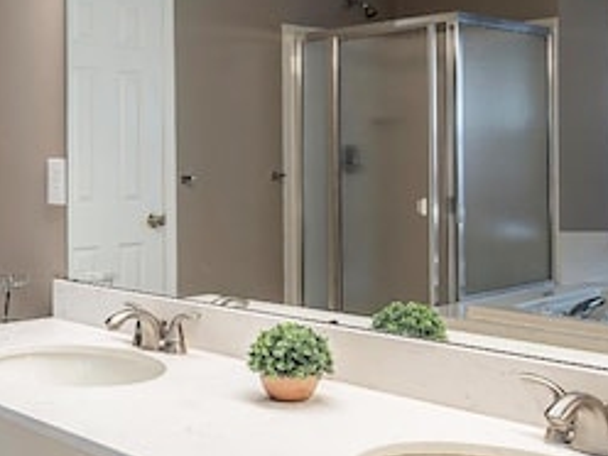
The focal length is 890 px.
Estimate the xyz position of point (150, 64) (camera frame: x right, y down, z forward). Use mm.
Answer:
(-366, -392, 2092)

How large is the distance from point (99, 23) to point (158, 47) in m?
0.22

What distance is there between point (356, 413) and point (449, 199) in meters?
0.42

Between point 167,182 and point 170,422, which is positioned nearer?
point 170,422

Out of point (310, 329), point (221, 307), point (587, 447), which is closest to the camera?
point (587, 447)

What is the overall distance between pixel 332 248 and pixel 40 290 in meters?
0.94

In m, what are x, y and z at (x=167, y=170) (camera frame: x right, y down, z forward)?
(-0.32, -0.13, 2.05)

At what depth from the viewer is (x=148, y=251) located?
2.11 m

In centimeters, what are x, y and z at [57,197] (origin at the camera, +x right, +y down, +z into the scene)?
(-65, -8, 227)

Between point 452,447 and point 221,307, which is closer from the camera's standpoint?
point 452,447

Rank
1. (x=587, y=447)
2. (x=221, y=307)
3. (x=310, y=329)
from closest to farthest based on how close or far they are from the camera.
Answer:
1. (x=587, y=447)
2. (x=310, y=329)
3. (x=221, y=307)

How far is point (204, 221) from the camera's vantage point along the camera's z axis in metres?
1.98

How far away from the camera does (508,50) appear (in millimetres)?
1575

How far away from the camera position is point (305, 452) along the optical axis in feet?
4.12

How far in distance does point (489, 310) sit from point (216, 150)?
68cm

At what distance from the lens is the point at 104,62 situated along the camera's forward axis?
7.17 ft

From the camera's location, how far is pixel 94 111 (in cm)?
220

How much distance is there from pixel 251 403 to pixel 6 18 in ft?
4.78

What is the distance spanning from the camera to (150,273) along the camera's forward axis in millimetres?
2106

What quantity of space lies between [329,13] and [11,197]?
1.11 metres

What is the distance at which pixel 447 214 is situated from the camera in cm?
165

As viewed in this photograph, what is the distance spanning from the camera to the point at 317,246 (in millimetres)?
1803

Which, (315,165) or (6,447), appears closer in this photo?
(6,447)
